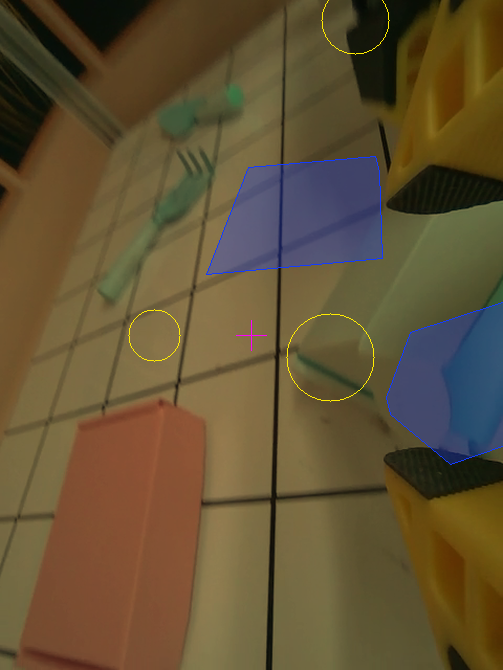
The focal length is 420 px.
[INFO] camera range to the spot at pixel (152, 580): 0.23 meters
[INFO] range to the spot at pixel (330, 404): 0.25 meters
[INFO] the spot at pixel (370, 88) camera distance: 0.19 meters
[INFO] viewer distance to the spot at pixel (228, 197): 0.45 meters
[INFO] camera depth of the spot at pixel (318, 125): 0.41 meters
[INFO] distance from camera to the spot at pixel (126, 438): 0.29 meters
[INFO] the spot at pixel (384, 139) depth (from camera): 0.34 meters
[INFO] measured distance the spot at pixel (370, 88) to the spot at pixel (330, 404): 0.17 meters
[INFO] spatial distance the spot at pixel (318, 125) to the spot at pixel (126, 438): 0.34 meters
